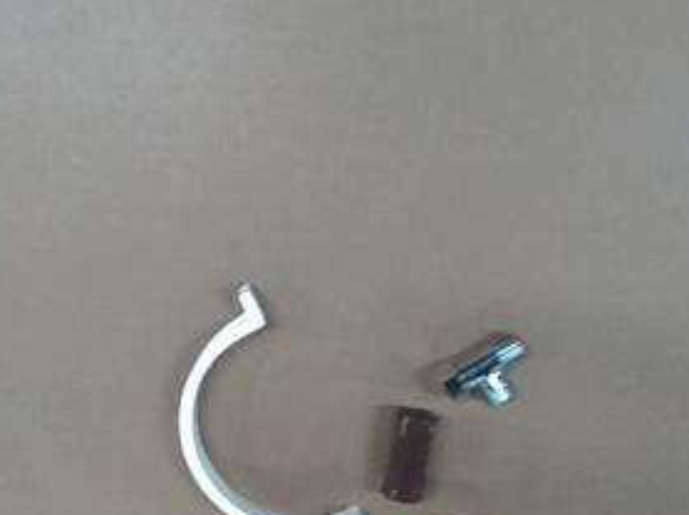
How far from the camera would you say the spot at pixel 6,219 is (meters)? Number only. 0.647
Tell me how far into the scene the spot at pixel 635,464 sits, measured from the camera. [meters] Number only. 0.671
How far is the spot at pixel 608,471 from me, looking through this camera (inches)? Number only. 26.4
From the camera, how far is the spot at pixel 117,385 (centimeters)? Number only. 66.1
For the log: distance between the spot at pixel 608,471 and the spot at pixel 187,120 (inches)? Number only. 14.9
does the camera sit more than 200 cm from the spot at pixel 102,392 Nope.
